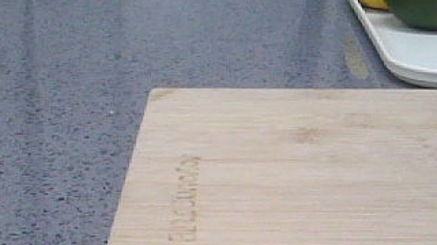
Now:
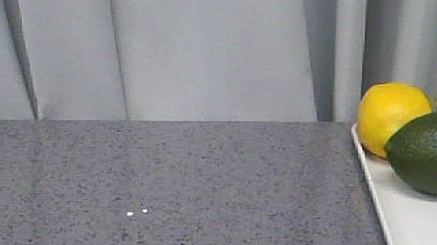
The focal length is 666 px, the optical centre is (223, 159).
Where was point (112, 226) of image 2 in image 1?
[106, 54]
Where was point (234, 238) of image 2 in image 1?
[228, 60]
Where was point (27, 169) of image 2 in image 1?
[21, 21]
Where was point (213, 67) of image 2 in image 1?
out of view
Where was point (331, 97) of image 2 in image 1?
out of view
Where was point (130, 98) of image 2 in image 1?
out of view
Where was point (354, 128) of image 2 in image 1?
out of view
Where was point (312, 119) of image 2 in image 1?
out of view
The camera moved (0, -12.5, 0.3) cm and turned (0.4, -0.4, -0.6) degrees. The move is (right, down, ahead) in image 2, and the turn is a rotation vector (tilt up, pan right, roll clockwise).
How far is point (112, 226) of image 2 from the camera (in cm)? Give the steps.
Same point in image 1: (106, 54)
Lens distortion: small
Corrected for the turn = (106, 54) rotated by (-0.4, 0.4, 0.6) degrees = (112, 58)
Shift in y = 58 - 226 = -168 px
Pixels from centre = 58 - 159 = -101 px
Depth = (focal length × move down - pixels from centre × move ahead) / shift = (666 × (-12.5) - (-101) × 0.3) / (-168) = (-8325 - (-30.3)) / (-168) = -8294.7 / (-168) = 49.4 cm
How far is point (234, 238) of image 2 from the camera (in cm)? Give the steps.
Same point in image 1: (228, 60)
Lens distortion: small
Corrected for the turn = (228, 60) rotated by (-0.4, 0.4, 0.6) degrees = (234, 65)
Shift in y = 65 - 238 = -173 px
Pixels from centre = 65 - 159 = -94 px
Depth = (focal length × move down - pixels from centre × move ahead) / shift = (666 × (-12.5) - (-94) × 0.3) / (-173) = (-8325 - (-28.2)) / (-173) = -8296.8 / (-173) = 48.0 cm
